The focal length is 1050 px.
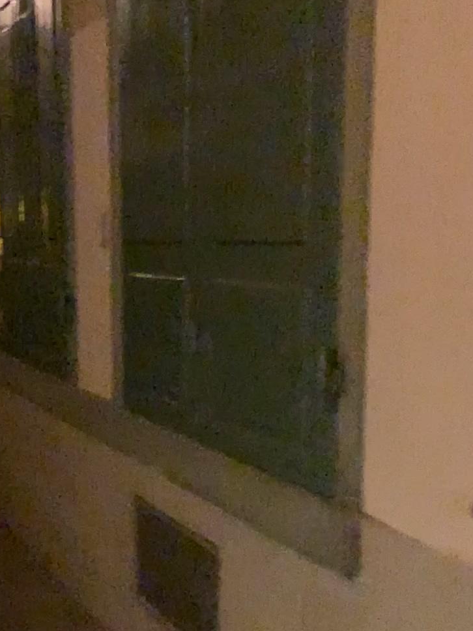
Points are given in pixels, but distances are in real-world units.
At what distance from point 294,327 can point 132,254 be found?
1.11m

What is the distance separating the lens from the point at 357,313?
2.32 meters

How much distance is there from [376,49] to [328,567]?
113 cm

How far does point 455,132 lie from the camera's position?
1926mm

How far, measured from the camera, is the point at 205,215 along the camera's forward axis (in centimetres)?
295

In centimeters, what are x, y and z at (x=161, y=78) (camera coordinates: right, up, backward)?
(-23, 72, -320)

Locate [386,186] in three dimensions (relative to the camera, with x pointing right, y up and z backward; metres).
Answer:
(0.30, 0.26, -2.16)

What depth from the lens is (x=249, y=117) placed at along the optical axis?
268 centimetres

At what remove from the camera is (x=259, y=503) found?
2603 millimetres

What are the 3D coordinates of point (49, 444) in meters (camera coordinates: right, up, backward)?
(-0.82, -0.57, -4.56)

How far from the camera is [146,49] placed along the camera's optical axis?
3.32 metres

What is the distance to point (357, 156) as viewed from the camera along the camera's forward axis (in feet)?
7.54

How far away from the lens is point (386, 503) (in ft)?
7.24

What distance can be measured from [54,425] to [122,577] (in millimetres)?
970

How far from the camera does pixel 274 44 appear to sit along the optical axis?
8.40 ft
